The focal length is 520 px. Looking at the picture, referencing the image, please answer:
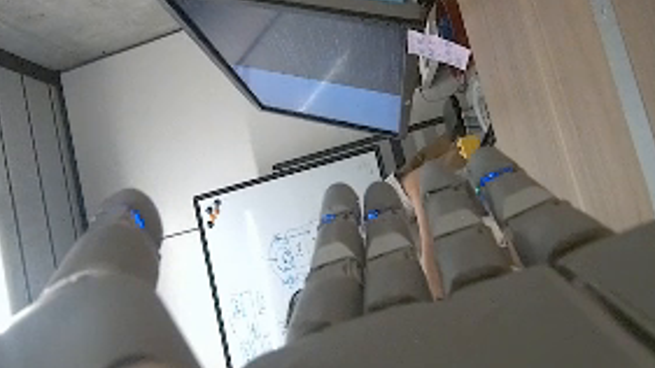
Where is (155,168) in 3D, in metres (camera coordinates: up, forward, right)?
(0.068, 2.385, -0.832)

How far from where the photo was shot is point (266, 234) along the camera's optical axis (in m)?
2.071

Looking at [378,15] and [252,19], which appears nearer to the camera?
[378,15]

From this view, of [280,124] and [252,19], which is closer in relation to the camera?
[252,19]

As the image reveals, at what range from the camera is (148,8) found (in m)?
2.136

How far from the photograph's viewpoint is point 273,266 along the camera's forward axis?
6.764ft

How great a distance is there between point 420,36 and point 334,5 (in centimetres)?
12.4

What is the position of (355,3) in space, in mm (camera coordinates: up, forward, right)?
(203, 635, 30)

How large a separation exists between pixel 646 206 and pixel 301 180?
1824mm

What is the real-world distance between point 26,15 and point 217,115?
876 mm

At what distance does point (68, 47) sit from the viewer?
224.5cm

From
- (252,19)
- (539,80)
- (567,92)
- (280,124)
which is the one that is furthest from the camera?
(280,124)

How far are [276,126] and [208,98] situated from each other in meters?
0.350

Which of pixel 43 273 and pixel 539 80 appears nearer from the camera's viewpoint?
pixel 539 80

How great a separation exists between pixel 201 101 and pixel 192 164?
27.8cm

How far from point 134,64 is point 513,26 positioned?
2.341 metres

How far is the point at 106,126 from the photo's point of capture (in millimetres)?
2413

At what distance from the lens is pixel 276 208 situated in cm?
207.4

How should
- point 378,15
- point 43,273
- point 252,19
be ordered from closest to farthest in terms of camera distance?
point 378,15
point 252,19
point 43,273

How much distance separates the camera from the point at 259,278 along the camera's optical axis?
2.063m

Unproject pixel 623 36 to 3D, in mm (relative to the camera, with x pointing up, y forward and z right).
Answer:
(61, 248, 130)

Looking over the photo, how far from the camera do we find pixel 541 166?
0.402 m

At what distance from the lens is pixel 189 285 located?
2290 millimetres
